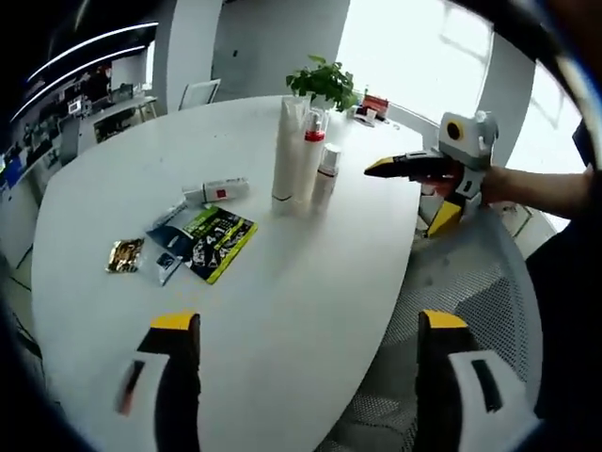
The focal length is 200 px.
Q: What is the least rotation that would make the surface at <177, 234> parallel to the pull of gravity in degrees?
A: 88°
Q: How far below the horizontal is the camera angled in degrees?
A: 43°
